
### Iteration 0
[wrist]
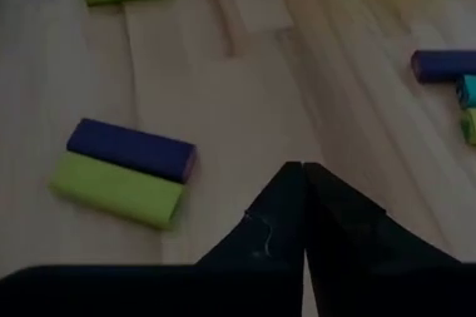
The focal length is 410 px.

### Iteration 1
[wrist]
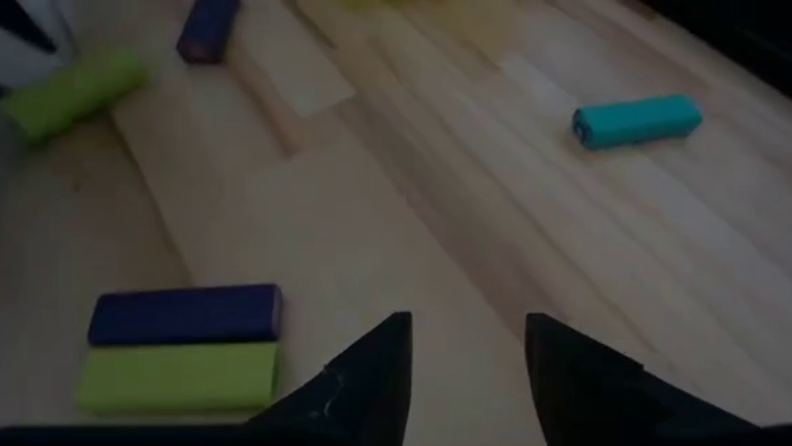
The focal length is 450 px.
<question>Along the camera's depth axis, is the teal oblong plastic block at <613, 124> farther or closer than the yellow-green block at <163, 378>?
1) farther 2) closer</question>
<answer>1</answer>
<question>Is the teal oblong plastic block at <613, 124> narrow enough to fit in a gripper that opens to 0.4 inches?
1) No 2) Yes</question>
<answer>1</answer>
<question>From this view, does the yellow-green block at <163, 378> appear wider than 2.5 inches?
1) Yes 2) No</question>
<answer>2</answer>
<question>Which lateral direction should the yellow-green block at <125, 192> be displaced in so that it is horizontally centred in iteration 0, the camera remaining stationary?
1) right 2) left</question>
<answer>1</answer>
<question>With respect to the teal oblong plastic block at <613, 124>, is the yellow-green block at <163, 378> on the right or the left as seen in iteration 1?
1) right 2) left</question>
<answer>2</answer>
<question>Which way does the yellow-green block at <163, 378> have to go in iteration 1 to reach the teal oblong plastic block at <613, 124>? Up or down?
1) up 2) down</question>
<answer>1</answer>
